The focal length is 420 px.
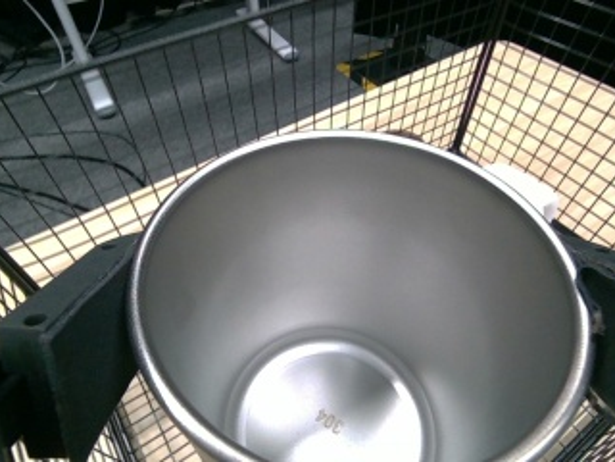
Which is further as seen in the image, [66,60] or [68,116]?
[66,60]

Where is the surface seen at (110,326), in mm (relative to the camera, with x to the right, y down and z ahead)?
(-35, 17, 74)

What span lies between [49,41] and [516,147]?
1949mm

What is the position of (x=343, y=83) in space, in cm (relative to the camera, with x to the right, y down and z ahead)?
(13.9, -57.4, 162.8)

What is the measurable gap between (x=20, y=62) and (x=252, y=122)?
1077 millimetres

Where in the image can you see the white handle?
[523,191]

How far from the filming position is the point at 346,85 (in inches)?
63.43

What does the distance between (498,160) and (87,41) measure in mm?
1952

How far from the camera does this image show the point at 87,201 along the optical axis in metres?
1.249

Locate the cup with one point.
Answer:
(356, 289)

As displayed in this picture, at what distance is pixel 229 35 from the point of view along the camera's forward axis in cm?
189.4

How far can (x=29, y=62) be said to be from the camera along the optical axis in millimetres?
1730

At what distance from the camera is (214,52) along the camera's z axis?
1.803 metres

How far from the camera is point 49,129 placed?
145.1 cm

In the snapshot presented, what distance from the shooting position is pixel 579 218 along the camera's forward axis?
323 millimetres

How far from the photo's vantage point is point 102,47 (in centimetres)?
182.8

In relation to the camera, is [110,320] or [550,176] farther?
[550,176]

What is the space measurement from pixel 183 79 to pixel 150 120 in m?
0.274

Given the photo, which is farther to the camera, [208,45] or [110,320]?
[208,45]
